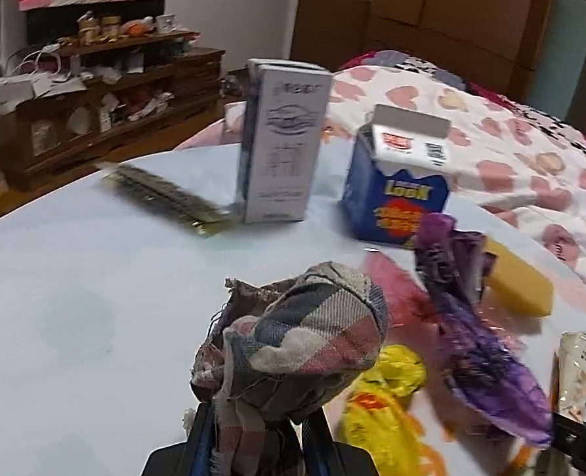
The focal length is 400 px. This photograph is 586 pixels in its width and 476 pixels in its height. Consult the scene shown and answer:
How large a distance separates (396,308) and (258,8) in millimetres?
3759

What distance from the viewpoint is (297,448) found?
0.310 feet

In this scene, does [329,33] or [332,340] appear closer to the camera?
[332,340]

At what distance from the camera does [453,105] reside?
1.118 m

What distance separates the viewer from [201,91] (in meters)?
2.366

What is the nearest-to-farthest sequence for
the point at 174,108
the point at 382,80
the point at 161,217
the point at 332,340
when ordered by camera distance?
the point at 332,340
the point at 161,217
the point at 382,80
the point at 174,108

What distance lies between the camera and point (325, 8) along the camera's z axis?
3600 millimetres

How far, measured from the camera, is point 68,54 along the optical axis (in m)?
1.416

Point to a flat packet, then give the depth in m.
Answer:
(165, 200), 0.311 m

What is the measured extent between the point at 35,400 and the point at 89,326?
58 millimetres

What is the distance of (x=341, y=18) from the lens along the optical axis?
139.56 inches

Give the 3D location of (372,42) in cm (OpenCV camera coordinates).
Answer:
(70.8, -173.8, 321.5)

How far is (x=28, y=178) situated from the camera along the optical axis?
1.394 metres

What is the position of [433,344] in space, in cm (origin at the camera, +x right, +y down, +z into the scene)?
(9.4, 6.7, 25.1)

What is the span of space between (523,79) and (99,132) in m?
2.965

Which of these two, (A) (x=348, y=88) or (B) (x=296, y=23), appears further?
(B) (x=296, y=23)

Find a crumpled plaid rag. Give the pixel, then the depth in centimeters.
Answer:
(291, 345), 8.2 centimeters

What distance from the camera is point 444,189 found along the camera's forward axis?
322 mm

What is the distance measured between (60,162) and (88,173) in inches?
5.43
